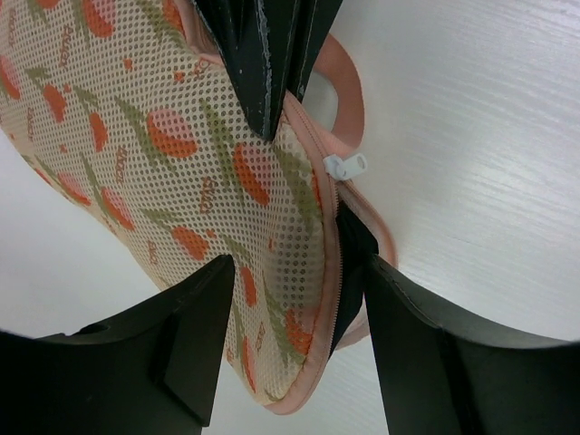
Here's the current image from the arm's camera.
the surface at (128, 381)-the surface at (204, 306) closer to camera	The surface at (128, 381).
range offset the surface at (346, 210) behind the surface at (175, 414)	0.06 m.
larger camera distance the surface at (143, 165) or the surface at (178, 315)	The surface at (143, 165).
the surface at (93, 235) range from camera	0.31 m.
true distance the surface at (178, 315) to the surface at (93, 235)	0.26 m.
